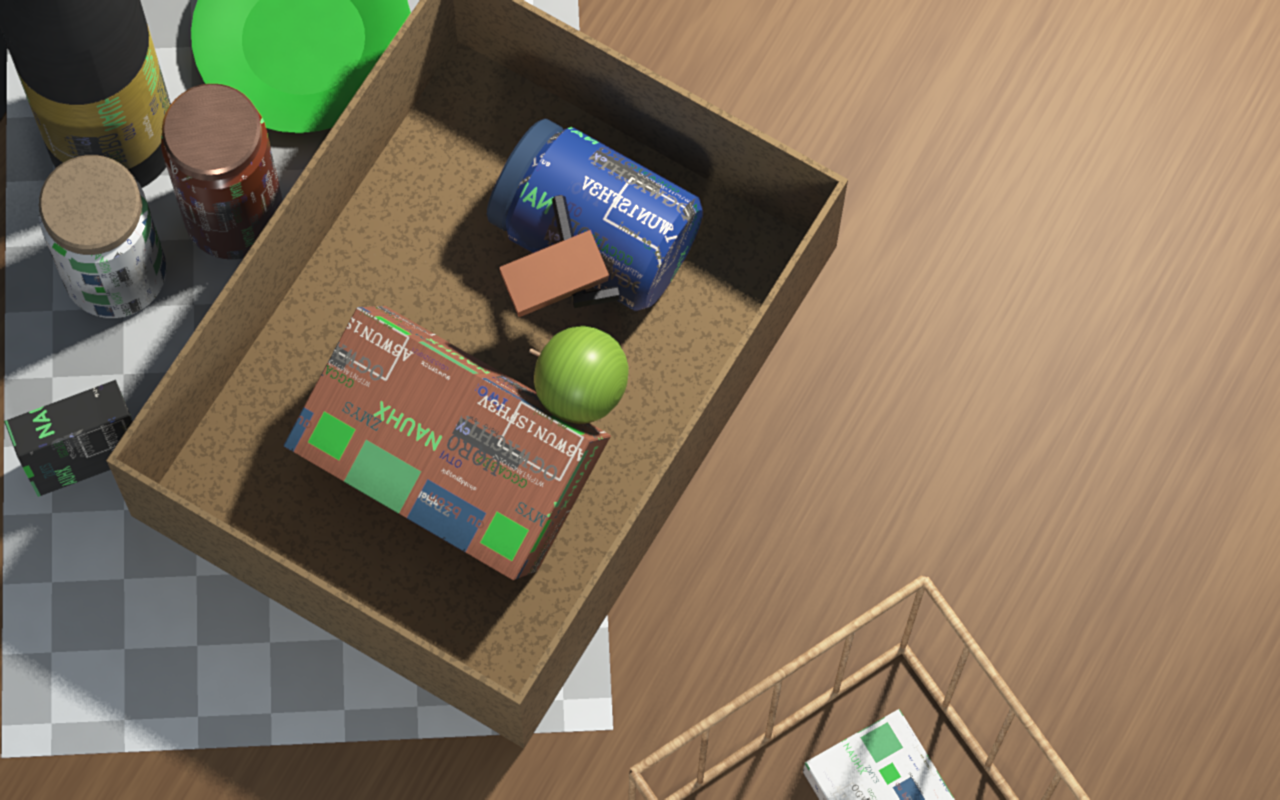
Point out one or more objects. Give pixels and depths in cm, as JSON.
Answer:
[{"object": "jar", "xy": [601, 202], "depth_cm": 228.2}]

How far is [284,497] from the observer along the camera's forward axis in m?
2.305

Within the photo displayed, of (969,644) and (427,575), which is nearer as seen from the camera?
(969,644)

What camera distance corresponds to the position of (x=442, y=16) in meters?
2.345

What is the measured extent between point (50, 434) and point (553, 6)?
0.468 meters

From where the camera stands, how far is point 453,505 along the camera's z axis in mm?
2233

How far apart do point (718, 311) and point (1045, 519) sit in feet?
0.840

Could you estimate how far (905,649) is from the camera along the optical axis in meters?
2.273

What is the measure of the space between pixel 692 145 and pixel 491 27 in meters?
0.156

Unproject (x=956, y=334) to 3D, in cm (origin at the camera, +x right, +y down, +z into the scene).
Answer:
(21.0, -4.3, 234.9)

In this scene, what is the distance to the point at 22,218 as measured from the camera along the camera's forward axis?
2.369 m

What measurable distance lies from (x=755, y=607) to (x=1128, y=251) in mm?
353

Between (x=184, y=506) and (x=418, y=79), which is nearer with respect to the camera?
(x=184, y=506)

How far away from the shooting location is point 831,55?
2412mm

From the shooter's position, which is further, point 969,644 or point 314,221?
point 314,221

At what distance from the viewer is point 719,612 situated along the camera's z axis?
228.7cm

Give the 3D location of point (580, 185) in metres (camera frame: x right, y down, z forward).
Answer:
(-0.038, -0.139, 2.286)

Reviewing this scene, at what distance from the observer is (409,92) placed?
2368 mm
